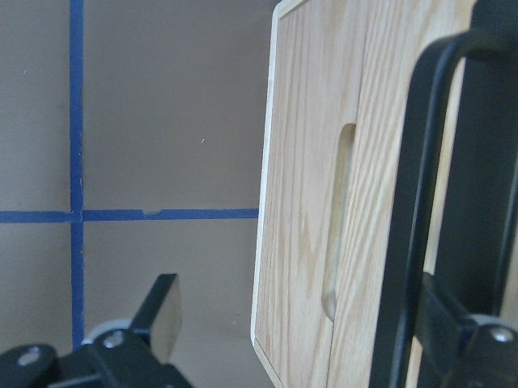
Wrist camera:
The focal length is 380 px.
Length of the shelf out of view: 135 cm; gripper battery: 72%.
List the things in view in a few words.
wooden piece, black handle, blue lines, grey surface, gripper fingers
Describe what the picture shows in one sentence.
A gripper's dark fingers are close to a light wooden piece with a black handle, beside a grey surface marked with crossing blue lines.
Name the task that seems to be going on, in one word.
grasping
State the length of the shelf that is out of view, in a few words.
135 cm
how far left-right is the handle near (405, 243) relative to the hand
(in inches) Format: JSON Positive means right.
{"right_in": 1.4}
